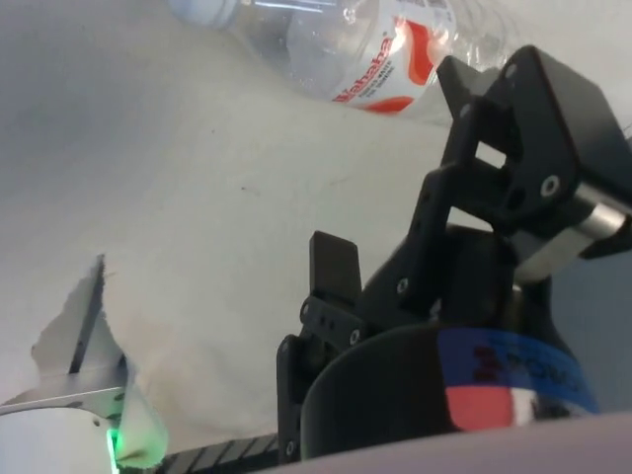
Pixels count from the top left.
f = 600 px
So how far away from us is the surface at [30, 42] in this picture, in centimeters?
It's roughly 26.3 cm from the lens.
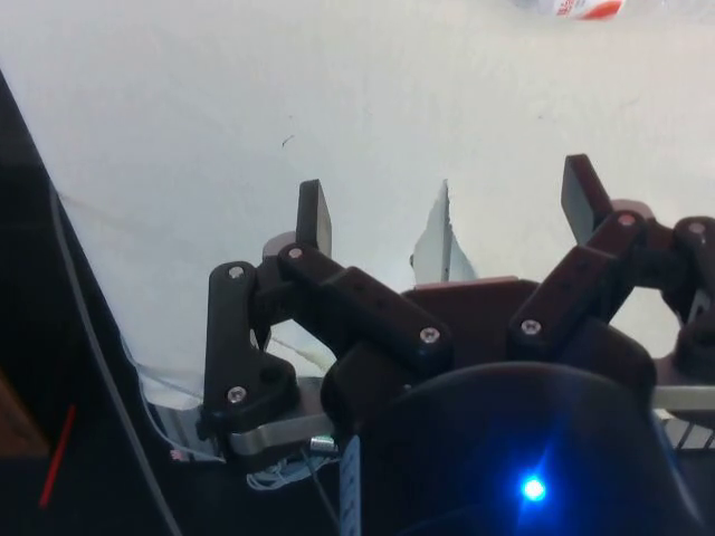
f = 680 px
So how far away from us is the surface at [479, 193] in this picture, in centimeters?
It's roughly 66.1 cm from the lens.
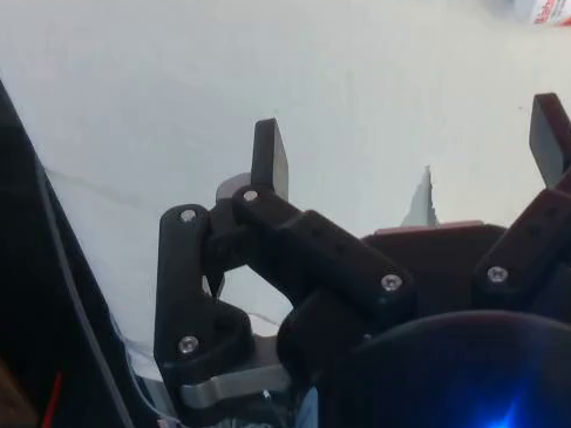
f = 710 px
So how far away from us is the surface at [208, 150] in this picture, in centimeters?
It's roughly 68.5 cm from the lens.
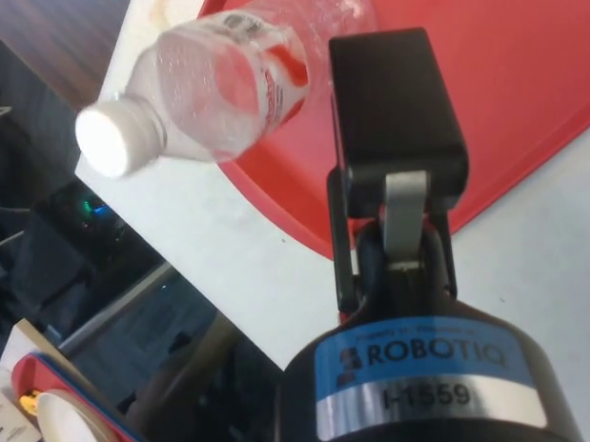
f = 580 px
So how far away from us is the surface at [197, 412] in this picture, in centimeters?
It's roughly 200.2 cm from the lens.
